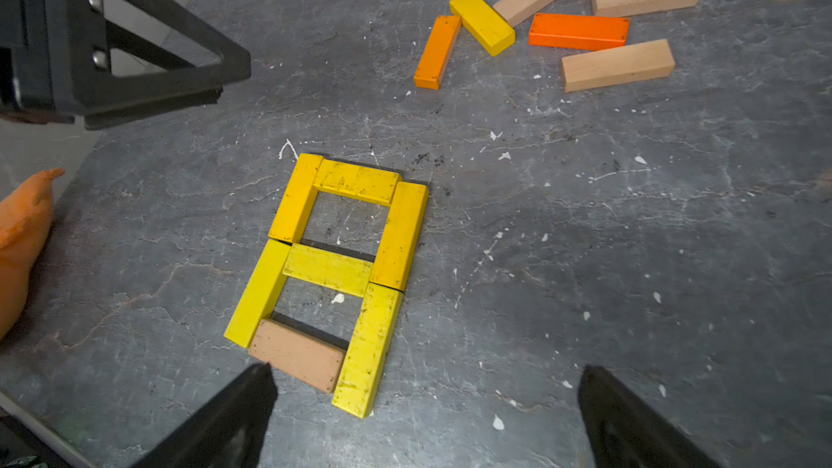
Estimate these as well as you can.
(1) For a straight-on approach to the orange block at <569, 32>, what lateral and vertical repositioning does the gripper need first?
A: 0.136m right, 0.084m down
B: 0.136m right, 0.084m up
C: 0.136m left, 0.084m down
D: 0.136m left, 0.084m up
Solution: B: 0.136m right, 0.084m up
(2) The orange block at <569, 32>: how far in front of the fingers, along the direction the hand points?
A: 0.295m
B: 0.096m
C: 0.168m
Solution: A: 0.295m
